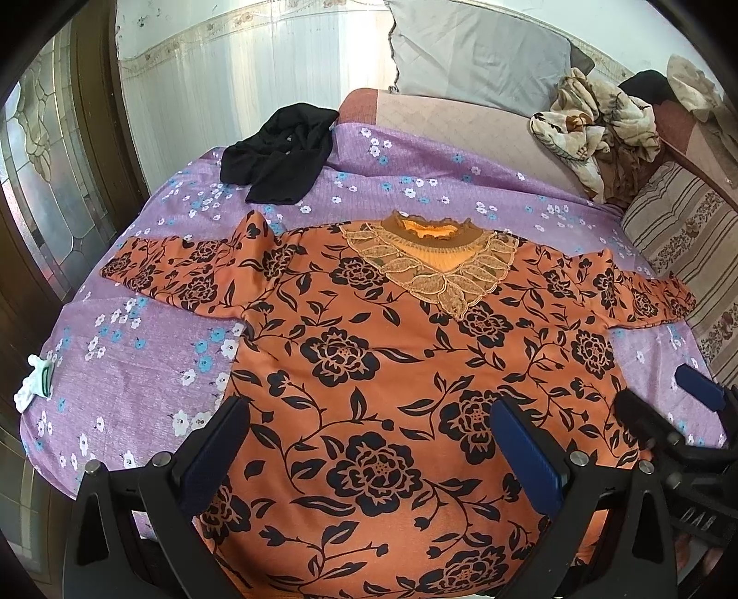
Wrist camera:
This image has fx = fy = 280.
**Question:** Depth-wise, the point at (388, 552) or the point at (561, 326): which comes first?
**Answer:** the point at (388, 552)

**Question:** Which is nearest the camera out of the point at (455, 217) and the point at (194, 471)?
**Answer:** the point at (194, 471)

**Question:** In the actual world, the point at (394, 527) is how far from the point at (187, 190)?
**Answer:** ~768mm

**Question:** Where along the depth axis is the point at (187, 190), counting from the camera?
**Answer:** ~551mm

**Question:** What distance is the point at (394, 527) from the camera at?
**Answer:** ~173mm

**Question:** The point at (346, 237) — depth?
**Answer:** ~416mm

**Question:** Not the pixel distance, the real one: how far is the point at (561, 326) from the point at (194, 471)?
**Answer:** ~390mm

